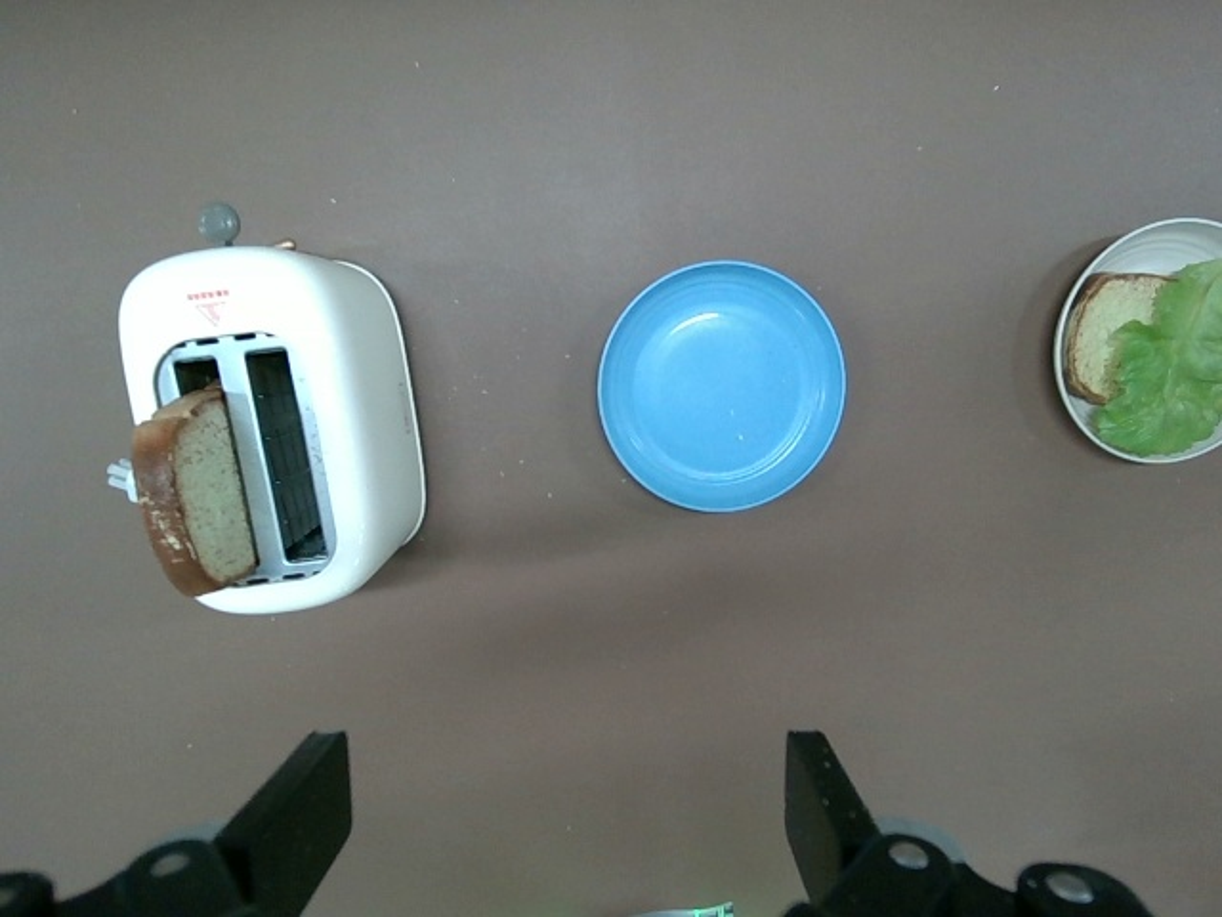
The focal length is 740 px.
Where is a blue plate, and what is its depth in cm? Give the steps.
Pixel: (722, 362)
Endpoints: (721, 262), (721, 511)
Span in pixels = 511 - 262 = 249 px
True span ≈ 19.9 cm
Distance from the camera = focal length * true span / span in pixels = 740 * 19.9 / 249 = 59.1 cm
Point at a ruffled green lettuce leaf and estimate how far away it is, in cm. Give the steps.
Pixel: (1165, 409)
Endpoints: (1158, 293), (1158, 453)
Span in pixels = 453 - 293 = 160 px
True span ≈ 13.4 cm
Distance from the camera = focal length * true span / span in pixels = 740 * 13.4 / 160 = 62.0 cm
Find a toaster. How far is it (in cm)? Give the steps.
Pixel: (294, 333)
Endpoints: (243, 246), (311, 607)
Span in pixels = sqrt((311 - 243)^2 + (607 - 246)^2) = 367 px
True span ≈ 21.8 cm
Distance from the camera = focal length * true span / span in pixels = 740 * 21.8 / 367 = 44.0 cm
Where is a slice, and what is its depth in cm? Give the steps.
Pixel: (184, 463)
Endpoints: (172, 402), (211, 591)
Span in pixels = sqrt((211 - 172)^2 + (591 - 402)^2) = 193 px
True span ≈ 10.4 cm
Distance from the camera = focal length * true span / span in pixels = 740 * 10.4 / 193 = 39.9 cm
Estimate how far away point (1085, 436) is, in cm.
63.7
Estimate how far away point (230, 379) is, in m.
0.436
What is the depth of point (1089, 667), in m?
0.674
